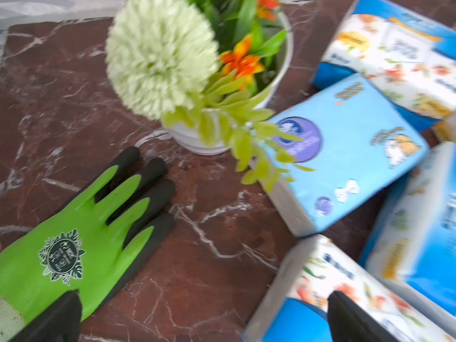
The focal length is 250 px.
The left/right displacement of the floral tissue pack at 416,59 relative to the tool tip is 20.8 centimetres right.
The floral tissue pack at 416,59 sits 24.3 centimetres from the camera.
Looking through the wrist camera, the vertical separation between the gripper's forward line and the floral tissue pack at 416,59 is 6.6 centimetres up.
